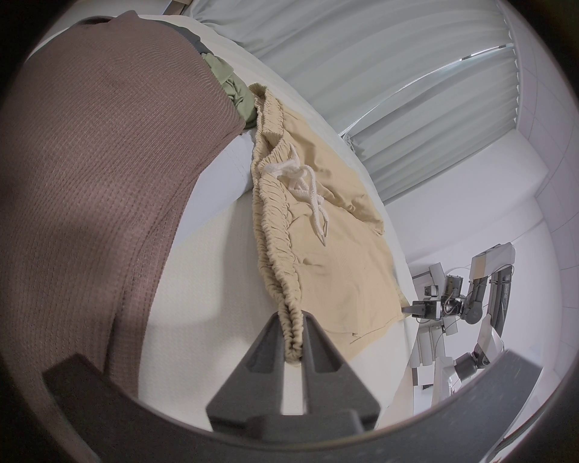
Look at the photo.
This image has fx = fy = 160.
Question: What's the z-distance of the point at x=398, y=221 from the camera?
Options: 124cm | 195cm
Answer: 195cm

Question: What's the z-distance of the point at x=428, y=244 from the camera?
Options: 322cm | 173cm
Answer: 173cm

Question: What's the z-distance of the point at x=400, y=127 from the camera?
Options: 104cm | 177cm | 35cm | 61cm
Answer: 104cm

